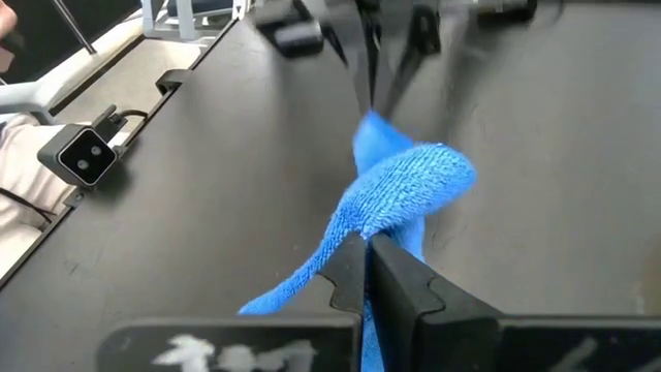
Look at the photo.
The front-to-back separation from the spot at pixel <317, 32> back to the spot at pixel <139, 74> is 64.3 inches.
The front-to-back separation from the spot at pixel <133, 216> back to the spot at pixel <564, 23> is 4.3 inches.
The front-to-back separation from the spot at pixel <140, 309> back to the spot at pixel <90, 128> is 2.4 inches.
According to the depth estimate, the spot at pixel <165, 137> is 14.1 inches from the camera.
